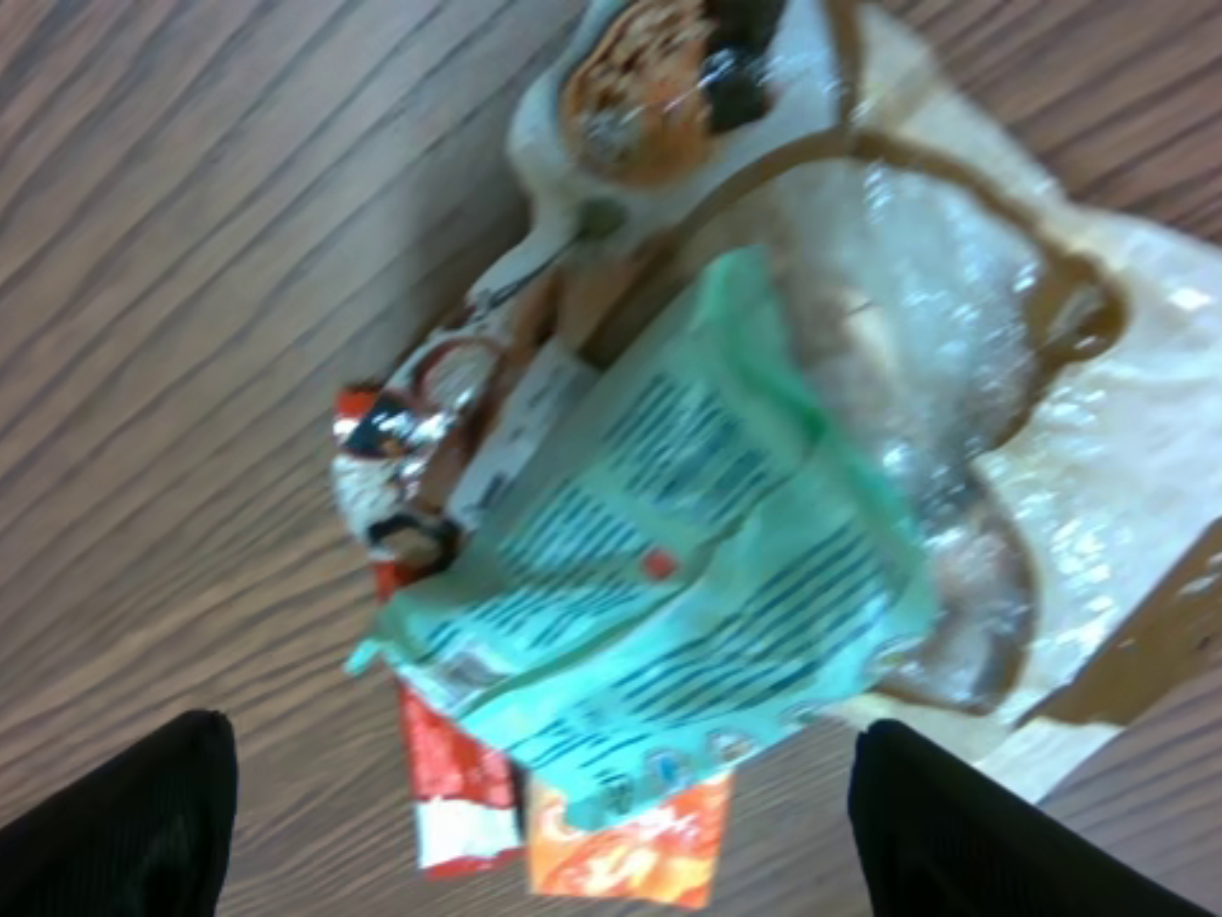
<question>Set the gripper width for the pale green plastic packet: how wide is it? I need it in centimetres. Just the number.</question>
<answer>7.1</answer>
